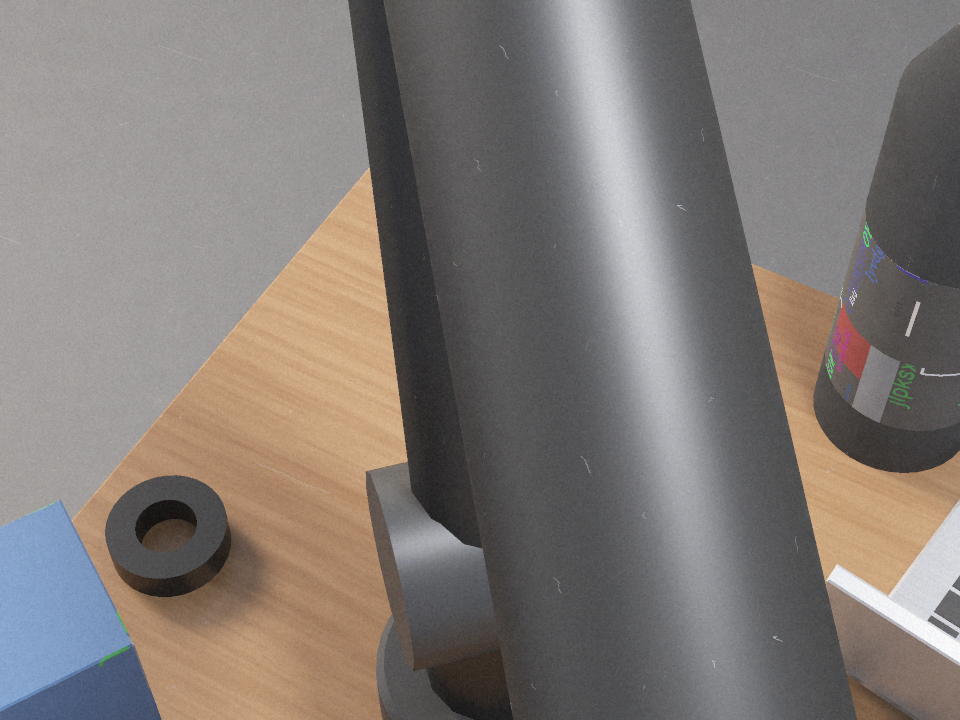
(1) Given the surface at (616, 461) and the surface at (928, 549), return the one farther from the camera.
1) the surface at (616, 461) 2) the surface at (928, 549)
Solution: 2) the surface at (928, 549)
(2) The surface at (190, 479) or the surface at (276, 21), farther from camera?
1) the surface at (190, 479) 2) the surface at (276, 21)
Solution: 2) the surface at (276, 21)
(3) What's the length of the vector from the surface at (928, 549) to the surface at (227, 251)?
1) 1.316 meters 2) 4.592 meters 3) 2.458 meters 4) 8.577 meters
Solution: 1) 1.316 meters
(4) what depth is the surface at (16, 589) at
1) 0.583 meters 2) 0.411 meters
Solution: 1) 0.583 meters
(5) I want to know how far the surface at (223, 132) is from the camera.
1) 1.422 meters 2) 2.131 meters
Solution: 2) 2.131 meters
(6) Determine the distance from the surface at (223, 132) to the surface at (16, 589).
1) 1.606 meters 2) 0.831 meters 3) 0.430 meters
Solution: 1) 1.606 meters
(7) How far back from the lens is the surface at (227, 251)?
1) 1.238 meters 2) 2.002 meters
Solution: 2) 2.002 meters
